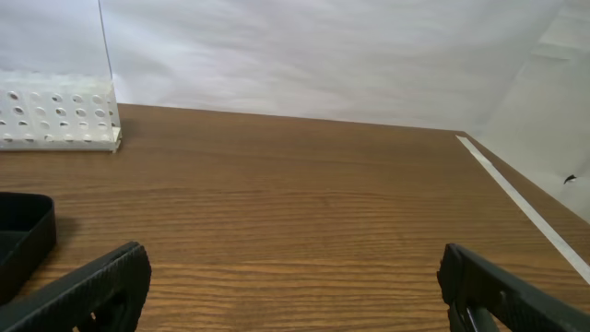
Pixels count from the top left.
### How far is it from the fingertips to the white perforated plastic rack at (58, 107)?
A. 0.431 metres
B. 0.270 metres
A. 0.431 metres

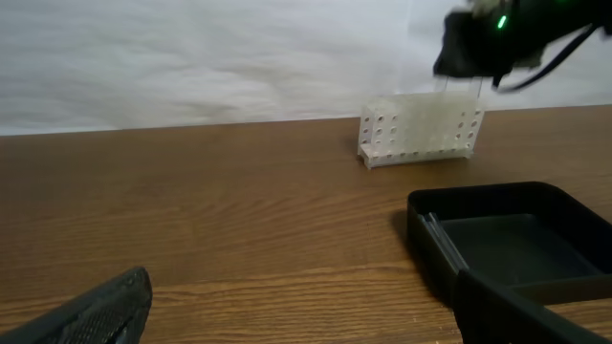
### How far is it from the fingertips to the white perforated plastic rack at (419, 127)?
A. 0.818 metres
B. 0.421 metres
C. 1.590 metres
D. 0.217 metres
B. 0.421 metres

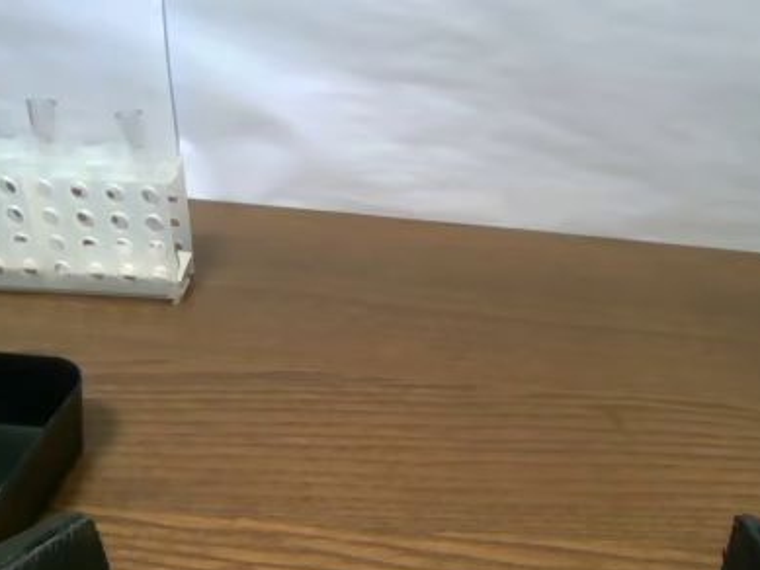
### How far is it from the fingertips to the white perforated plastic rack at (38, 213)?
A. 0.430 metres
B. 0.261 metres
A. 0.430 metres

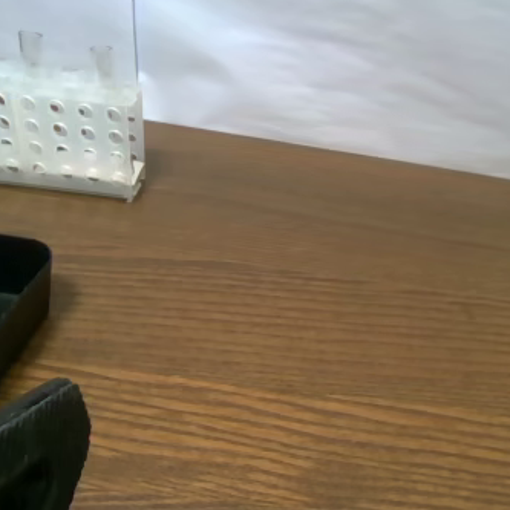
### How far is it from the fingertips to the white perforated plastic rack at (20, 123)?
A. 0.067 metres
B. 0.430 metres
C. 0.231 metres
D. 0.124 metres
B. 0.430 metres

